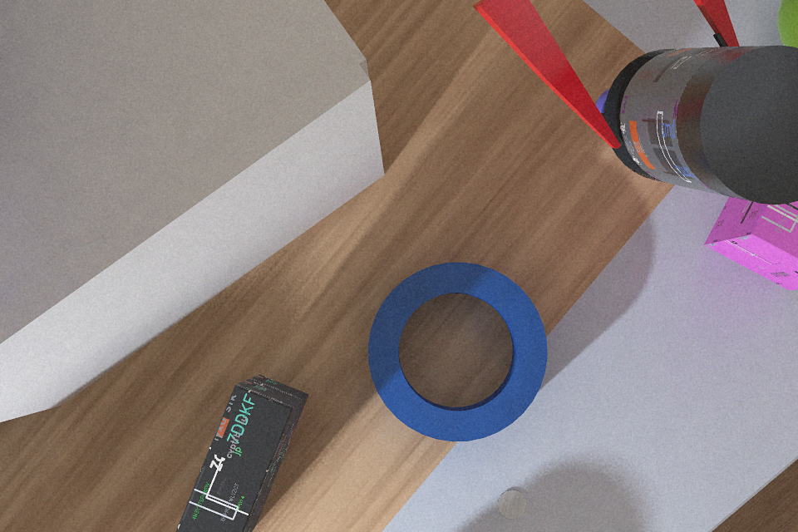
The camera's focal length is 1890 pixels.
The bottle at 711,120 lies at roughly 89.8 cm from the camera.
Depth comparison of the point at 208,506 and the point at 126,357: the farther is the point at 126,357.
The camera depth at the box at 243,457 is 107.6 cm.
The point at 672,121 lies at roughly 94.3 cm from the camera.
The depth of the point at 601,100 is 118.7 cm.
